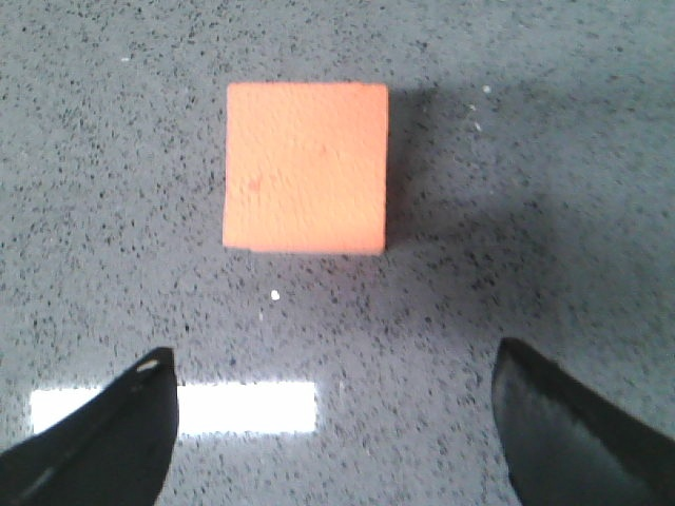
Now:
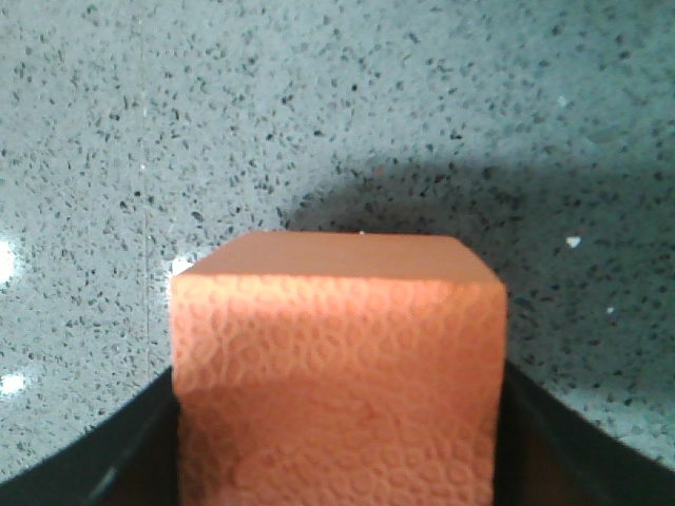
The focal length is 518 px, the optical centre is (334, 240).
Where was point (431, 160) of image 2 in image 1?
out of view
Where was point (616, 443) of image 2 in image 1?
on the gripper
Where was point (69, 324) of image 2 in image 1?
out of view
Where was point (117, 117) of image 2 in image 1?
out of view
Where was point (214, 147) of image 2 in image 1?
out of view
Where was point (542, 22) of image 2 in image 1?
out of view
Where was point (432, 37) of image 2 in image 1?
out of view
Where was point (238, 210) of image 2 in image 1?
out of view
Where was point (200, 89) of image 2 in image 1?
out of view
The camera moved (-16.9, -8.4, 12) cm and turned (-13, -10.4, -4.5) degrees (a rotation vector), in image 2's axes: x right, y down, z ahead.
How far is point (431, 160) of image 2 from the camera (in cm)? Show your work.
Match in image 1: out of view, so can't triangulate
Depth ~ 15.4 cm
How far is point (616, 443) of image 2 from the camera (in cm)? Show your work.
Match in image 1: it moves with the camera, so can't triangulate
Depth ~ 7.4 cm
